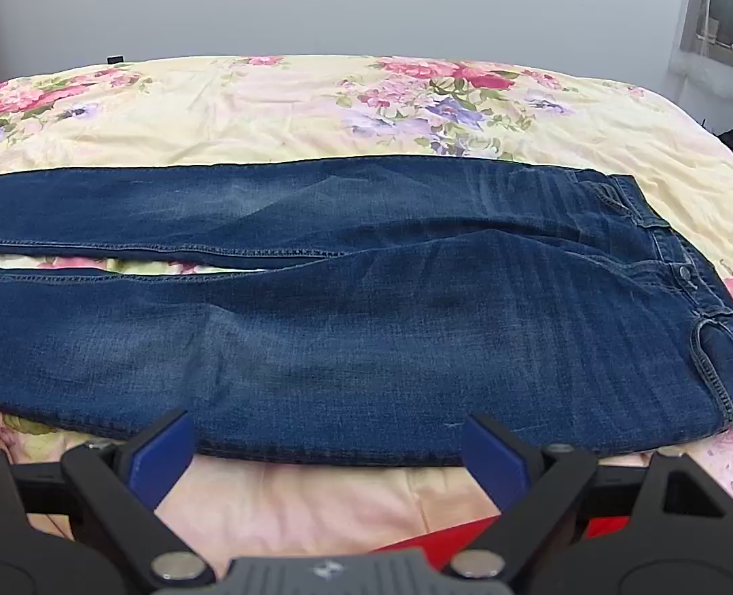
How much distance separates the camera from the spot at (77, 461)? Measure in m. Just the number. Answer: 0.079
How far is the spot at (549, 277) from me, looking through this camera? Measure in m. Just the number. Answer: 0.433
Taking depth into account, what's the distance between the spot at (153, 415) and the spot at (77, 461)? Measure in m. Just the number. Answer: 0.273
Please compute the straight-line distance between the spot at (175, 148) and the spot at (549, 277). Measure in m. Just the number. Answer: 0.512
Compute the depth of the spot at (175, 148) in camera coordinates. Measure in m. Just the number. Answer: 0.648
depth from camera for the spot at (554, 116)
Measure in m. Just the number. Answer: 0.784
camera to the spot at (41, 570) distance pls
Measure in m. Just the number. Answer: 0.048
